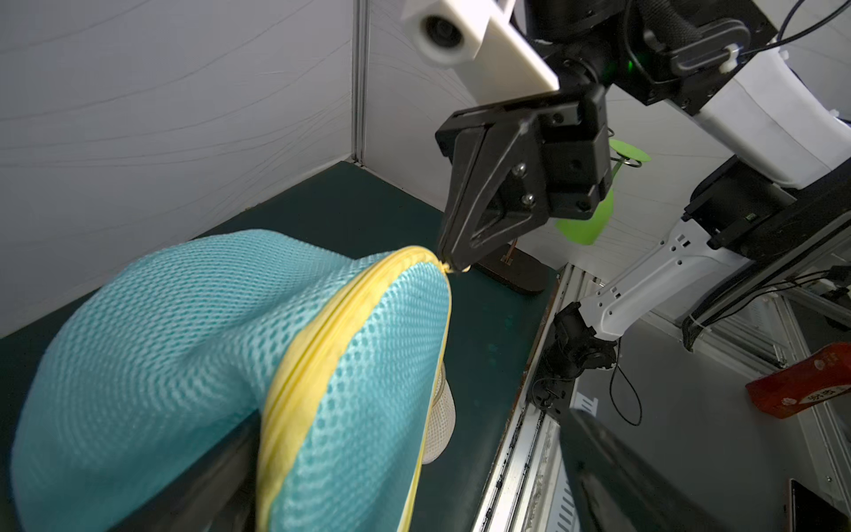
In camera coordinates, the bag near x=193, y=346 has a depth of ten centimetres.
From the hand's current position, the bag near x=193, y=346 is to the left.
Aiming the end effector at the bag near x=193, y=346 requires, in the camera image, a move up.
